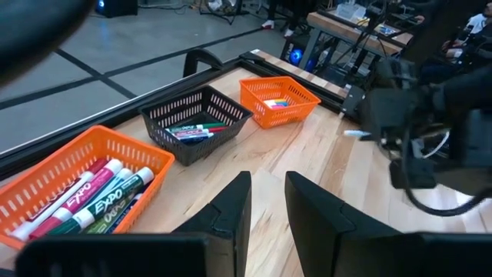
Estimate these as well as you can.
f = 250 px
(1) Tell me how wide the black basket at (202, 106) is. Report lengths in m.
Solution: 0.160 m.
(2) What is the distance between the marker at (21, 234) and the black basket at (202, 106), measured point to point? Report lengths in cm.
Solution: 31.6 cm.
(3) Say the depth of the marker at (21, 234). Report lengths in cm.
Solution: 22.9 cm.
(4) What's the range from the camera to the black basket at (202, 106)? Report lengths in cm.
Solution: 47.7 cm.
